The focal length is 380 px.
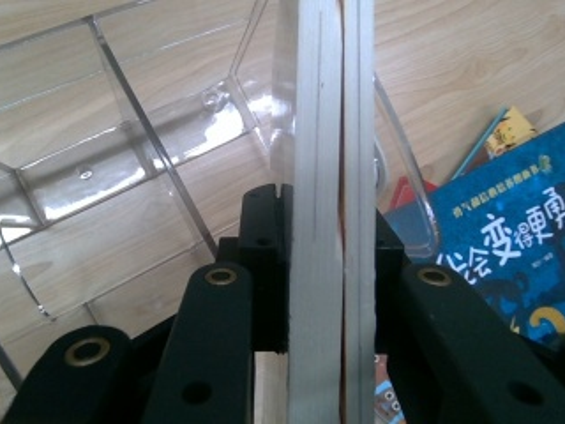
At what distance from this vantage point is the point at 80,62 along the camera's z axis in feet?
0.525

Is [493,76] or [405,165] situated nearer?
[405,165]

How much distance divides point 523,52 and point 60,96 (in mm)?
398

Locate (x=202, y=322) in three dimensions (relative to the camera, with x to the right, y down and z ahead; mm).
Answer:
(-13, 18, 63)

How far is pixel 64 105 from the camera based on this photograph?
0.824 feet

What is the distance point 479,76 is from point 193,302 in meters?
0.368

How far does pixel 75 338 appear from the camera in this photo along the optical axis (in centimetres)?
6.0

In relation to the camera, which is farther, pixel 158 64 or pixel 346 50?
pixel 158 64

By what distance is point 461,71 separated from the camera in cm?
34.5

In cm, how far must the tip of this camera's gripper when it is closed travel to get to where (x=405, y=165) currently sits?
6.4

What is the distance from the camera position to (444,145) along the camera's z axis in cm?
33.4

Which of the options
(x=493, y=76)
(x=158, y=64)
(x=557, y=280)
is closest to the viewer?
(x=158, y=64)

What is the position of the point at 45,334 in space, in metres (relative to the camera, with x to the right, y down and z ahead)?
(-0.153, 0.079, 0.238)

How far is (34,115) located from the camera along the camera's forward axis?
246mm

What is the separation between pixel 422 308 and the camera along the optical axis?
0.068 meters

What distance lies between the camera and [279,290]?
3.28 inches

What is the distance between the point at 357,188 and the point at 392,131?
0.086 metres

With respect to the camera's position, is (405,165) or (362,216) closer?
(362,216)

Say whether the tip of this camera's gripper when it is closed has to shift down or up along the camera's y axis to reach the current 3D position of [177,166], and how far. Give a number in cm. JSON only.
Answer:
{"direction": "up", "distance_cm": 3.4}

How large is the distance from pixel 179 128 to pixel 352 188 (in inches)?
8.81

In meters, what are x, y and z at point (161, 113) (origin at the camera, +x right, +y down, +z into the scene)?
(-0.087, -0.070, 0.270)

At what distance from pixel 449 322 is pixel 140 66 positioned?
10.66 inches

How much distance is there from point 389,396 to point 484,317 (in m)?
0.247

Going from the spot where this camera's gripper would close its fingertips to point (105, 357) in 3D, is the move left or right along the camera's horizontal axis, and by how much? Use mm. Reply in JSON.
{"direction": "left", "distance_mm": 32}

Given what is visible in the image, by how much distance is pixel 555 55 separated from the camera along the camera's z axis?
37.7 centimetres

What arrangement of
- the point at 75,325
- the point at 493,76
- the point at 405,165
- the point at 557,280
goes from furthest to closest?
the point at 493,76
the point at 557,280
the point at 75,325
the point at 405,165

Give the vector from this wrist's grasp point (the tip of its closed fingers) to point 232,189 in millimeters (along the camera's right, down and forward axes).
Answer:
(-42, -18, 168)
